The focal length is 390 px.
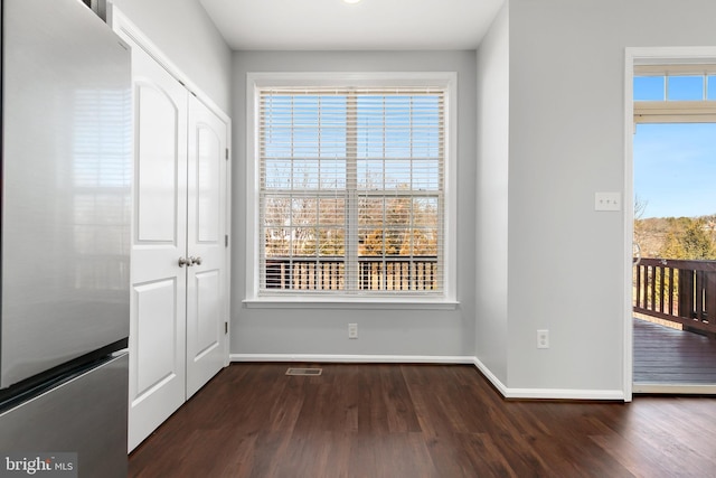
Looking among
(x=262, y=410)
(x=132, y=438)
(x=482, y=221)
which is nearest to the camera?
(x=132, y=438)

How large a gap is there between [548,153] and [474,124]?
34.4 inches

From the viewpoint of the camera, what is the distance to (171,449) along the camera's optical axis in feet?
6.32

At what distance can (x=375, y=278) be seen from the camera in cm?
343

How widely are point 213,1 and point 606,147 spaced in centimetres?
280

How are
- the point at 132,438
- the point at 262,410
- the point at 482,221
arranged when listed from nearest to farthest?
the point at 132,438, the point at 262,410, the point at 482,221

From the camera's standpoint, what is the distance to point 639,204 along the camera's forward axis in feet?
8.80

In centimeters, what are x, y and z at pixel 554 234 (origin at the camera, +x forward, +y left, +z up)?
(259, -130, 3)

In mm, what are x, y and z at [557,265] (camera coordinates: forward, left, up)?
(2590, -1319, -177)

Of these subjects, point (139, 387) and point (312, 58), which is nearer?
point (139, 387)

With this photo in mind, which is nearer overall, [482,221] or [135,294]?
[135,294]

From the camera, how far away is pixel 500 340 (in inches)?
107

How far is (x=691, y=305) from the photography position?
267cm

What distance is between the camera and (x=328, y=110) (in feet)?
11.2

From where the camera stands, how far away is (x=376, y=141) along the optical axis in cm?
341

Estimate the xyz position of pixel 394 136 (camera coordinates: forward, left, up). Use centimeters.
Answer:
(341, -32, 89)

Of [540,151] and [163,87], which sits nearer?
[163,87]

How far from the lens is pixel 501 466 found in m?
1.80

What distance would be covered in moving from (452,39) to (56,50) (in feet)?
9.87

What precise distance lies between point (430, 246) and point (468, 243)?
0.32 m

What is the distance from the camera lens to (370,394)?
8.70 ft

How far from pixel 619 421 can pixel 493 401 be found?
69cm

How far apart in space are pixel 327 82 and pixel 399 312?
206cm
